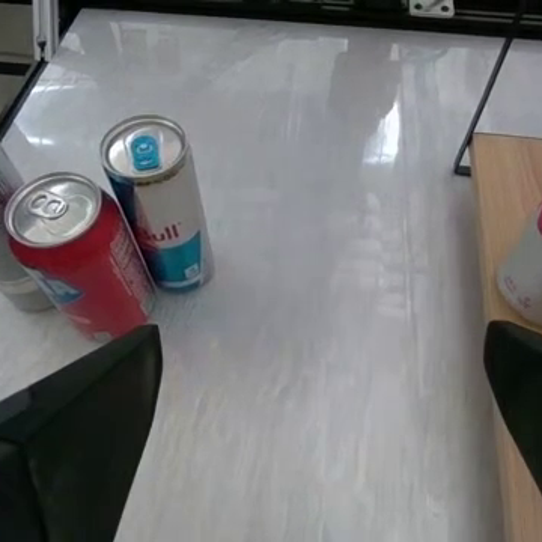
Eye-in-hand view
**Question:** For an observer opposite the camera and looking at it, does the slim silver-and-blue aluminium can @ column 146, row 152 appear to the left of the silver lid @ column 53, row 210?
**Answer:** Yes.

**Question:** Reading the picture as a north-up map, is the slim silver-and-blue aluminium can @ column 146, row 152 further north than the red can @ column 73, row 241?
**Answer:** Yes.

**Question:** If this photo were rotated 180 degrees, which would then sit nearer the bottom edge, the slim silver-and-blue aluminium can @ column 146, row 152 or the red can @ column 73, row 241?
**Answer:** The slim silver-and-blue aluminium can.

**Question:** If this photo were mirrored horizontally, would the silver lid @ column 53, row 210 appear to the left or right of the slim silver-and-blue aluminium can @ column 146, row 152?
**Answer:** Right.

